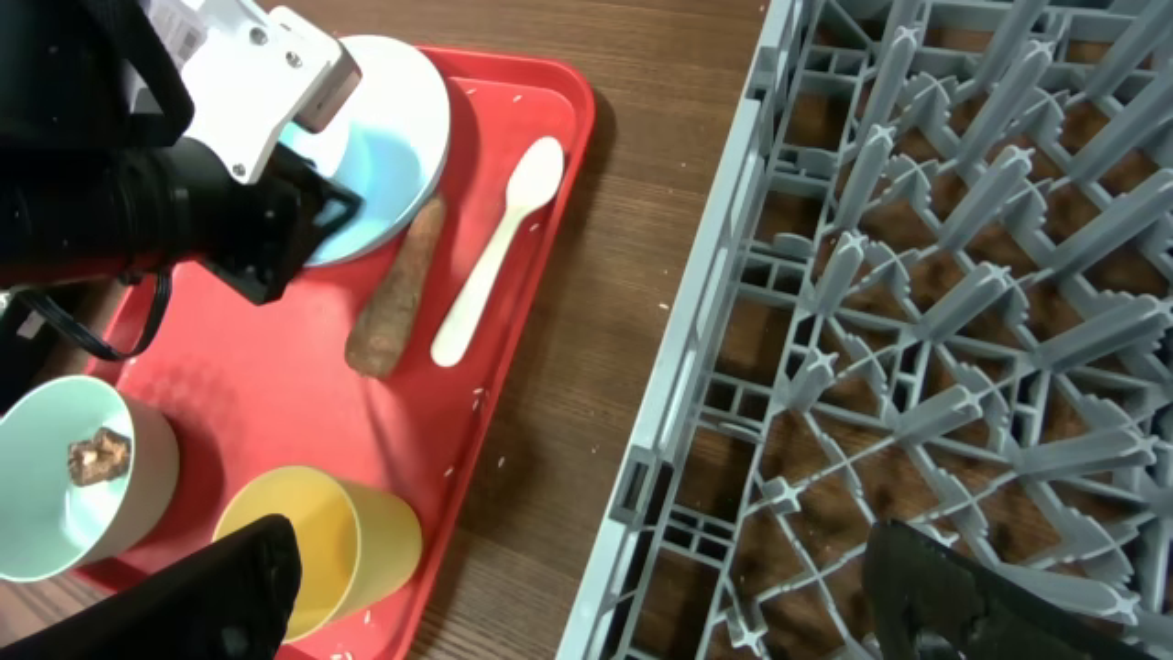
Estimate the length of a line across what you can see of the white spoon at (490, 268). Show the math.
Physical span ≈ 16.1 cm
Edges: (442, 366), (555, 140)
Span in the image = √((555 - 442)² + (366 - 140)²) = 253 px
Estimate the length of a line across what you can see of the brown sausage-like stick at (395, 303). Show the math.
Physical span ≈ 12.1 cm
Edges: (361, 373), (444, 206)
Span in the image = √((444 - 361)² + (373 - 206)²) = 186 px
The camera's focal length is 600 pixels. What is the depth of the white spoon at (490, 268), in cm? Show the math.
Depth = focal length × physical span / span in the image = 600 × 16.1 / 253 = 38.2 cm
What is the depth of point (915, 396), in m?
0.290
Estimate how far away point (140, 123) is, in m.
0.209
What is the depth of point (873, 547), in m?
0.094
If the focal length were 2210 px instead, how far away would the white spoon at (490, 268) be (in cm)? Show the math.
Depth = focal length × physical span / span in the image = 2210 × 16.1 / 253 = 140.6 cm
